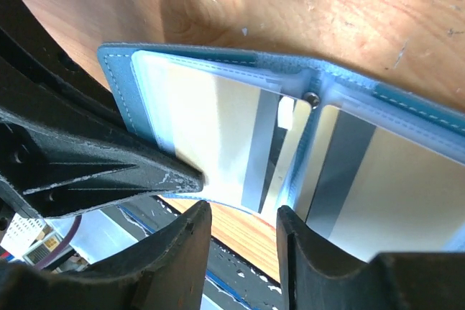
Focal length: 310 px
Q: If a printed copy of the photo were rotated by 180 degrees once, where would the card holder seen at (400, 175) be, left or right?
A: left
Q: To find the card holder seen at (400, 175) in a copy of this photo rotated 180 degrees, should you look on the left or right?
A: left
